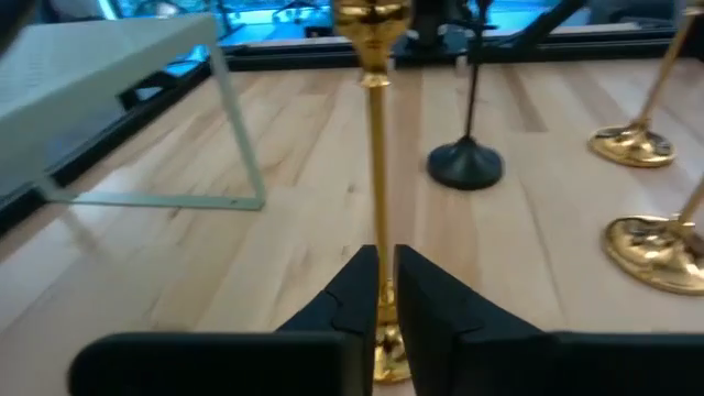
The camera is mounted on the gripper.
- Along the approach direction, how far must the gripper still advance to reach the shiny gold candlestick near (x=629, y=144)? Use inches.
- Approx. 9.0 in
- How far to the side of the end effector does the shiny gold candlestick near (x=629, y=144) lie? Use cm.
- Right: 24.3 cm
